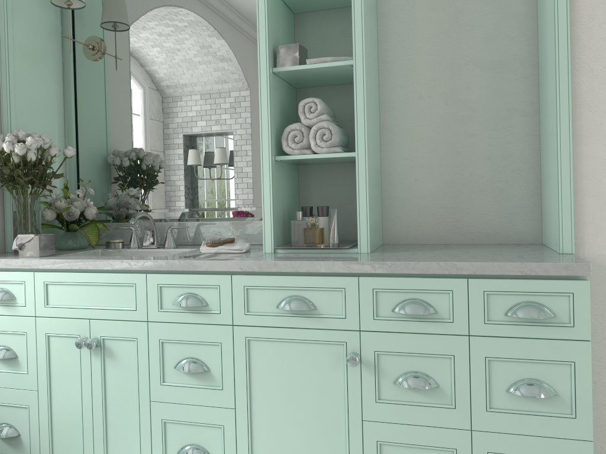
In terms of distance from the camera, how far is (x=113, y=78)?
315cm

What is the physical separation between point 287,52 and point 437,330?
1406mm

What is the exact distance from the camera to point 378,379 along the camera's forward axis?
2.03 m

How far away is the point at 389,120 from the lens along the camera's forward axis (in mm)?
2710

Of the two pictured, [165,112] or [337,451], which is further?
[165,112]

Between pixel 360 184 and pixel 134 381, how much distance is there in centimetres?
133

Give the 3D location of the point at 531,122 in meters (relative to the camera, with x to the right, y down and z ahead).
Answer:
(1.10, -0.40, 2.52)

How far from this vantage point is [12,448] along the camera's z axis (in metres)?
2.52

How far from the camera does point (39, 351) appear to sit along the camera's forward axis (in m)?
2.46

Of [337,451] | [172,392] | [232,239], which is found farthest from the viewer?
[232,239]

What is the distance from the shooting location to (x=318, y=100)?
242 centimetres

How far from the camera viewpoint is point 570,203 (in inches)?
82.2

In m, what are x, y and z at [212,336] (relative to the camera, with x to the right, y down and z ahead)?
(-0.38, 0.56, 2.21)

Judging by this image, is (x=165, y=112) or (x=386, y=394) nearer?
(x=386, y=394)

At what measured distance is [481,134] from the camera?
2588 mm

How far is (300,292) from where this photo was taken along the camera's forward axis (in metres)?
2.11

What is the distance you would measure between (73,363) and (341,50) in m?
2.03

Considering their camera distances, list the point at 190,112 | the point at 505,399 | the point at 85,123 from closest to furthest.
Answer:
the point at 505,399 → the point at 190,112 → the point at 85,123

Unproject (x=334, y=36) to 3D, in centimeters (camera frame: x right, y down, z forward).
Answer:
(16, -90, 278)

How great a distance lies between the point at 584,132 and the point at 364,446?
1515 millimetres

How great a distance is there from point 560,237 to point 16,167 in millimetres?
2624

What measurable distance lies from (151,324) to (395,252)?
1121mm

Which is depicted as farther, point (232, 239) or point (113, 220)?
point (113, 220)
